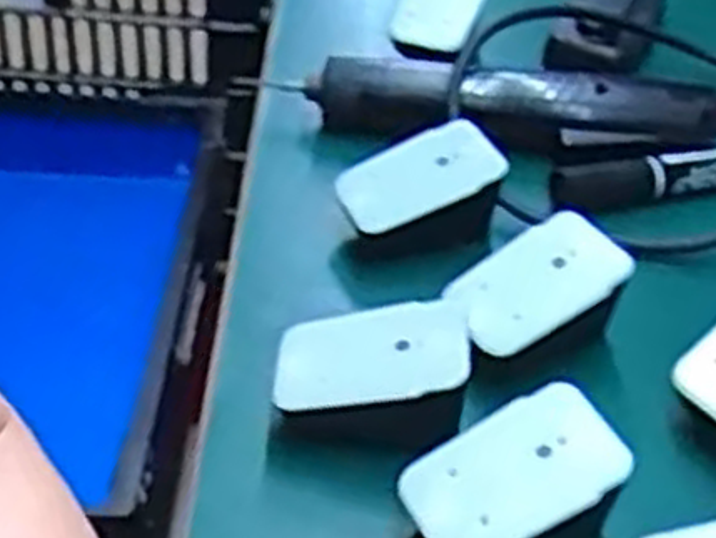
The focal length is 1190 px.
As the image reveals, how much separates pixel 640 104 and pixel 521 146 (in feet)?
0.199

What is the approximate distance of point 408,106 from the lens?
0.573 m

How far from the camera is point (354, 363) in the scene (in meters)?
0.420

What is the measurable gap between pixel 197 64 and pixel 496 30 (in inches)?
16.09

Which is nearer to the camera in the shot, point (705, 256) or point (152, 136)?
point (705, 256)

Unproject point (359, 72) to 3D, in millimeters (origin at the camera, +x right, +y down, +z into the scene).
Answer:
(1, -96, 584)

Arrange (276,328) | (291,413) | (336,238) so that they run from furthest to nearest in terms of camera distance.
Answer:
(336,238), (276,328), (291,413)

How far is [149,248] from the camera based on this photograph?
40.79 inches

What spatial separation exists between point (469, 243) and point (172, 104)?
1.769ft

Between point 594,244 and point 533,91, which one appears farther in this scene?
point 533,91

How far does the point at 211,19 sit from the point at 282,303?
0.510m

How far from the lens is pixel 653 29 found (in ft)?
2.103

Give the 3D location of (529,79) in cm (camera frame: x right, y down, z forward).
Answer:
(8.4, -9.2, 57.8)

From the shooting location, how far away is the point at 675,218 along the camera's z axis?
0.537 m

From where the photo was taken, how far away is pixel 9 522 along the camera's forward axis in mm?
303

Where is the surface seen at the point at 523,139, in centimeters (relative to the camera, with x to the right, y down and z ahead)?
(7.9, -6.2, 56.5)

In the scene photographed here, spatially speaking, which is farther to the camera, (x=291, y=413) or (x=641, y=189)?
(x=641, y=189)

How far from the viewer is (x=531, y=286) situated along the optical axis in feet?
1.480

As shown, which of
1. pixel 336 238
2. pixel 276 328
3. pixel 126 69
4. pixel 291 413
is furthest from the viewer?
pixel 126 69

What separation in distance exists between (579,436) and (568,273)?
0.297 feet

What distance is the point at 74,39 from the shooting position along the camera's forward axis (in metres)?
0.974

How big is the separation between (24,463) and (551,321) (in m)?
0.203

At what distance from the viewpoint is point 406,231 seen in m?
0.500
